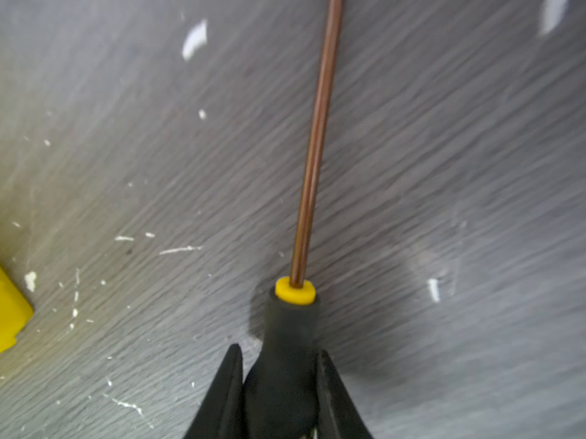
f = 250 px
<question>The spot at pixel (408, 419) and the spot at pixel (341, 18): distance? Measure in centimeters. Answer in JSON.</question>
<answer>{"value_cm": 12.9}</answer>
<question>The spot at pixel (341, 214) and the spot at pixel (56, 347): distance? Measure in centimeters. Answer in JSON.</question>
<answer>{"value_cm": 15.9}</answer>
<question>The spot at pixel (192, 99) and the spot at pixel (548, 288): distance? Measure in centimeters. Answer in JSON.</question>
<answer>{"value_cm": 12.5}</answer>
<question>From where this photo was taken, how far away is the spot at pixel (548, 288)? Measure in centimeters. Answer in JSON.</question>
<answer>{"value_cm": 7.3}</answer>
